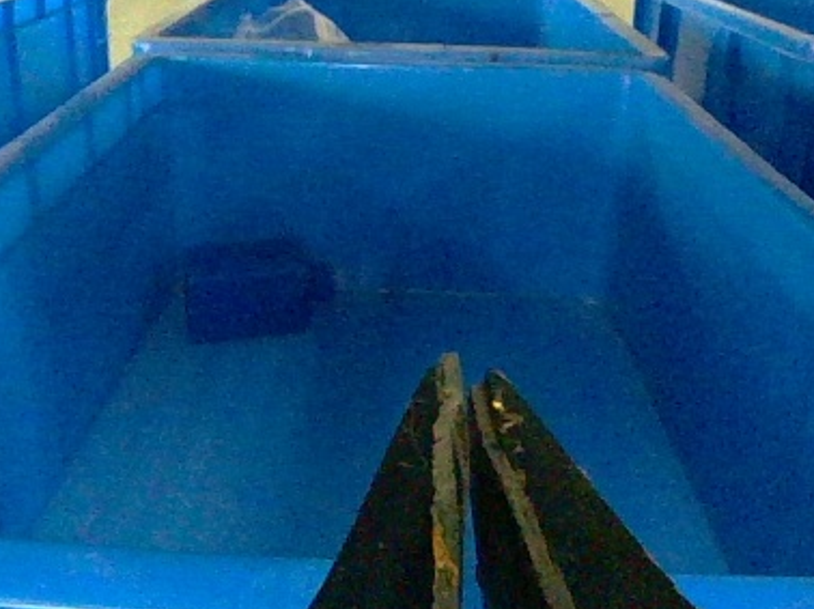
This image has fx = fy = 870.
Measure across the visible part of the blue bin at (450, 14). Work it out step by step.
Real size: about 34.3 cm
Edges: (185, 4), (622, 22)
Size in pixels = sqrt((622 - 185)^2 + (22 - 4)^2) = 437 px
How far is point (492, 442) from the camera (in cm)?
8.7
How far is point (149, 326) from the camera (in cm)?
52.0
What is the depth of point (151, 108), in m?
0.519
